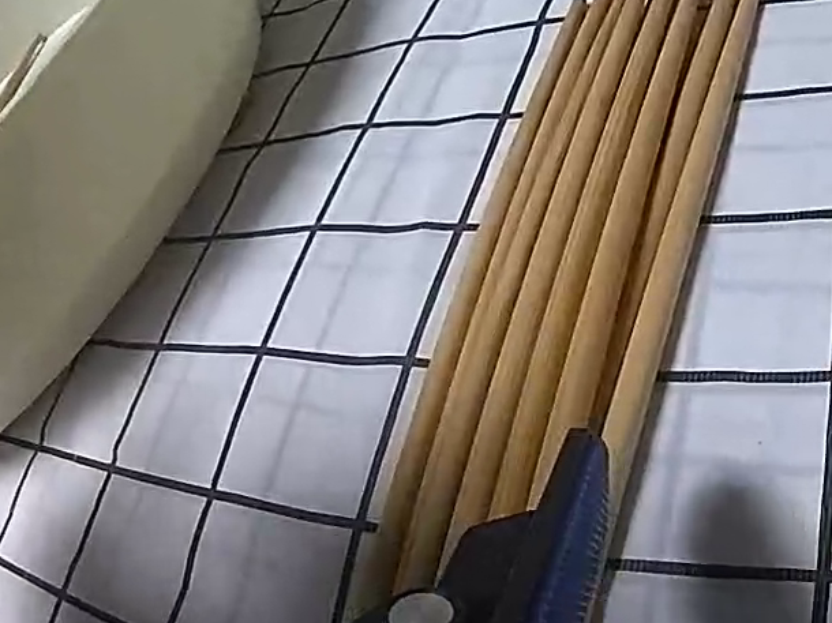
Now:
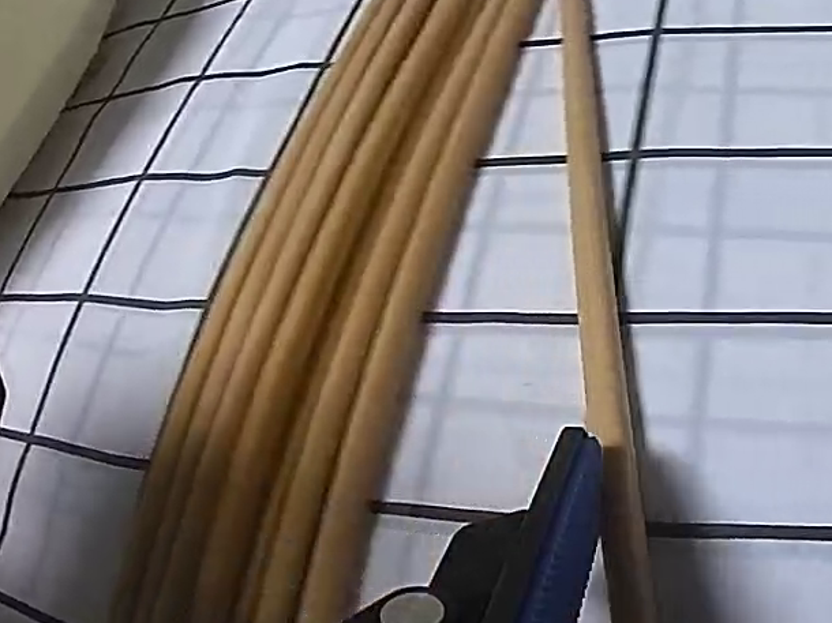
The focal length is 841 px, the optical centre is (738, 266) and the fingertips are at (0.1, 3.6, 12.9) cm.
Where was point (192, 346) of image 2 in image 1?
[397, 404]
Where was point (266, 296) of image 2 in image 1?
[502, 352]
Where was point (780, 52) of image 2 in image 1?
out of view
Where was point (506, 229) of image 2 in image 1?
[725, 287]
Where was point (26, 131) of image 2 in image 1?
[182, 172]
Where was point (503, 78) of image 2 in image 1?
[720, 133]
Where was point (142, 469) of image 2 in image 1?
[349, 527]
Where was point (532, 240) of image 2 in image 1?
[751, 298]
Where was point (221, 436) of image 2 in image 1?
[441, 494]
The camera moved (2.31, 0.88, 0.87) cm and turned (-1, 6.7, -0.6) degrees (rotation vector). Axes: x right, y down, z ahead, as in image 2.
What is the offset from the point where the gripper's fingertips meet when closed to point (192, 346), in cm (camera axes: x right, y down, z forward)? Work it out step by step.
Same point in image 1: (397, 404)
Lens distortion: too large to triangulate
Depth by eye ≈ 15.5 cm
Right of the camera ≈ -11.9 cm
Down from the camera ≈ 1.8 cm
From the fingertips = (right, down, depth) - fingertips = (-11.9, 1.8, 15.5) - (0.1, 3.6, 12.9) = (-12.0, -1.8, 2.6) cm
Between the fingers? no
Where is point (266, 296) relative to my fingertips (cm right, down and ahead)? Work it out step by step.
Same point in image 1: (502, 352)
Lens distortion: too large to triangulate
Depth by eye ≈ 15.3 cm
Right of the camera ≈ -9.7 cm
Down from the camera ≈ 0.6 cm
From the fingertips = (right, down, depth) - fingertips = (-9.7, 0.6, 15.3) - (0.1, 3.6, 12.9) = (-9.8, -3.0, 2.4) cm
Between the fingers? no
